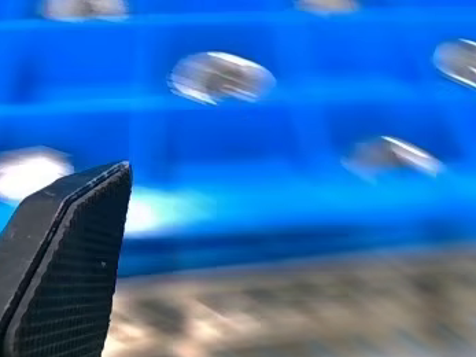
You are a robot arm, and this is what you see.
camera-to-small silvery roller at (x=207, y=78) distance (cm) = 20.9
